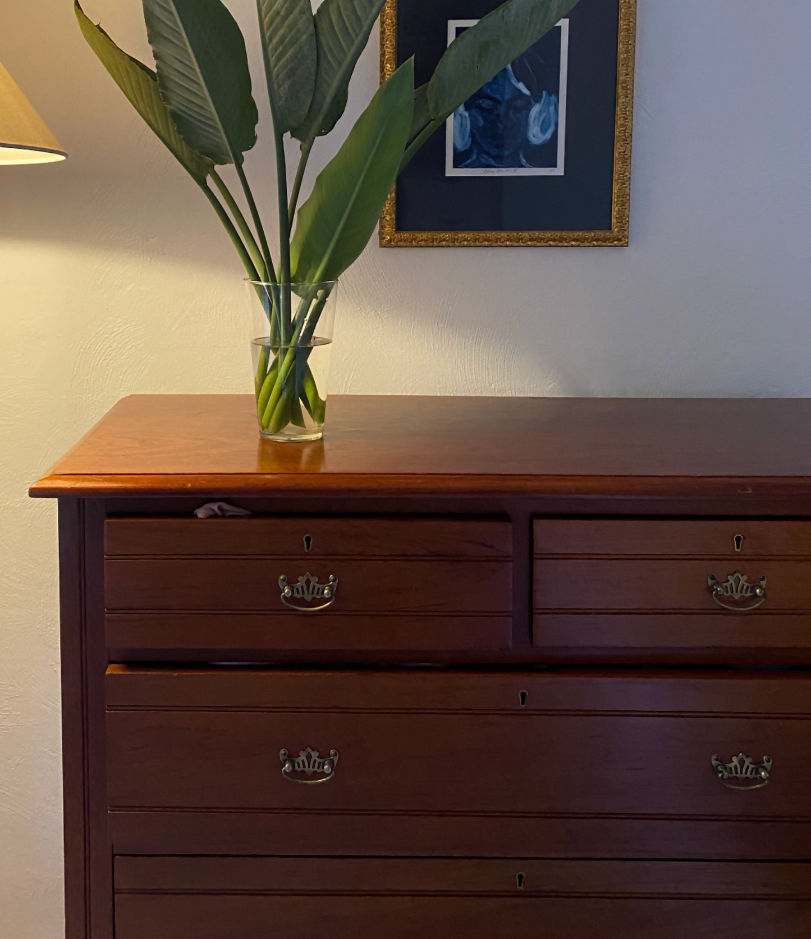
### In the real world, how wide is the clear glass vase located at (292, 356)? Tell me briefly.
About 9 centimetres across.

### The small drawer located at (307, 584) or the blue artwork located at (514, 114): which one is farther away from the camera? Tell me briefly.
The blue artwork is deeper.

### Which of these two is the bigger thing: the small drawer located at (307, 584), the clear glass vase located at (292, 356)? Tell me briefly.
The small drawer is bigger in reality.

